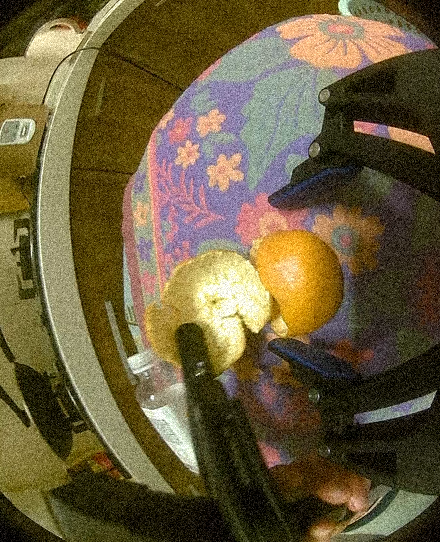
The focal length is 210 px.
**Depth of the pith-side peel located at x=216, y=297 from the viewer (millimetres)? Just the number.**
137

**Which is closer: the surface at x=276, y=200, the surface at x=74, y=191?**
surface at x=276, y=200

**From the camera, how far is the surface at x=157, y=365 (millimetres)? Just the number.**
196

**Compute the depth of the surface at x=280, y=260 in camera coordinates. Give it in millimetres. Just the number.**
97

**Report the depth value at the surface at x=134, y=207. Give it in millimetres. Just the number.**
219

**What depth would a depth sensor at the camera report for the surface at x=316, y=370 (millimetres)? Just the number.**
73

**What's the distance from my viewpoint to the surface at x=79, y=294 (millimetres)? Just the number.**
250

